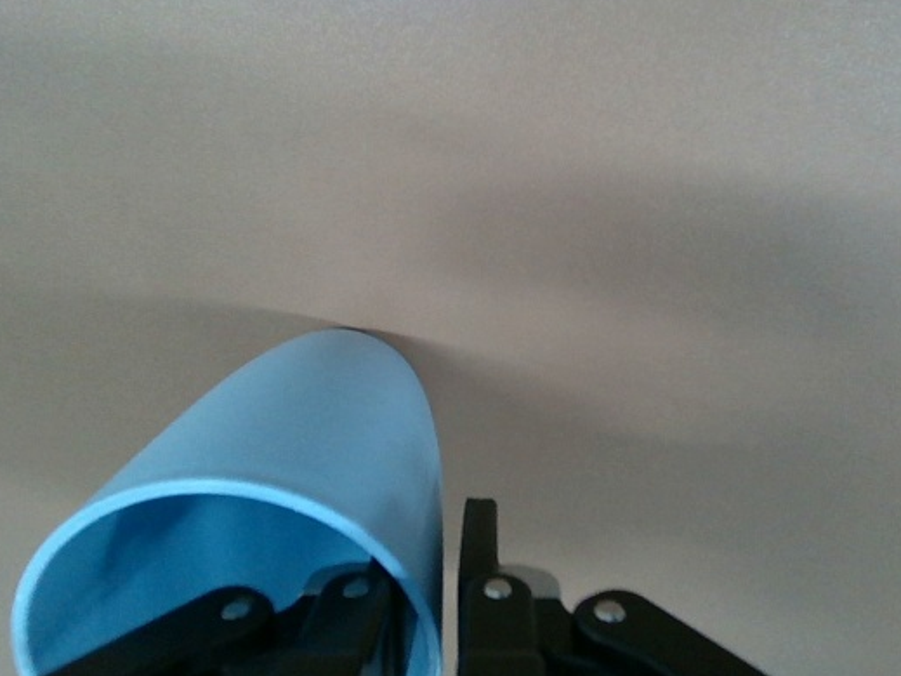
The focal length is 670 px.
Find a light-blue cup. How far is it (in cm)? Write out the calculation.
Position in the image: (301, 468)
Endpoints: (93, 497), (439, 525)
Size in pixels = √((439 - 93)² + (525 - 497)²) = 347 px
Real size ≈ 6.8 cm
Distance from the camera = focal length × real size / size in pixels = 670 × 6.8 / 347 = 13.1 cm
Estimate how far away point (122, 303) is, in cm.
21.1
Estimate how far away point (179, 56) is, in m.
0.19
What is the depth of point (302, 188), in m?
0.20
